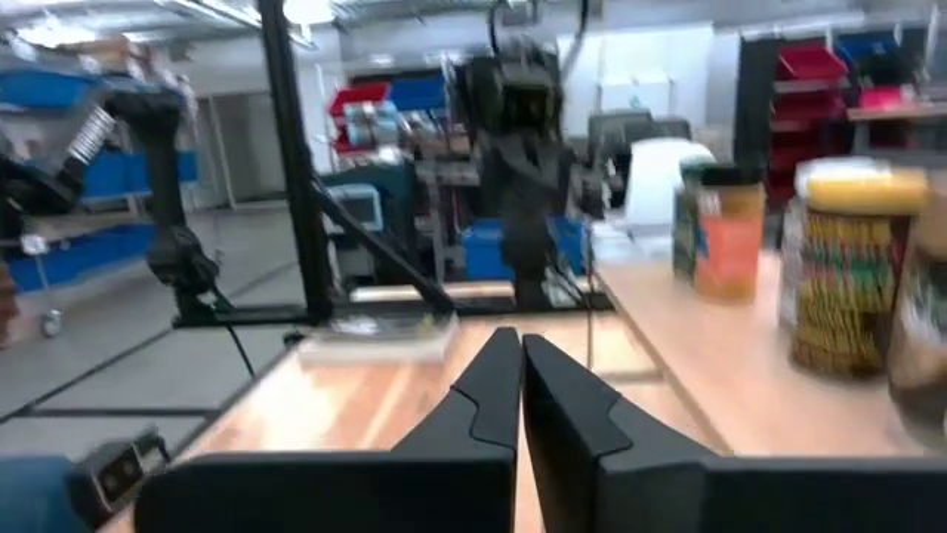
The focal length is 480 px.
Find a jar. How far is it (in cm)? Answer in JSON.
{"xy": [731, 199], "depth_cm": 36.0}
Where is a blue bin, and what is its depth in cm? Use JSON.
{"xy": [489, 268], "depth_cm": 231.9}
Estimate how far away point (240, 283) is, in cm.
391.4
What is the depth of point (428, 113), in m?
3.762
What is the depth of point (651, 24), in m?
4.026
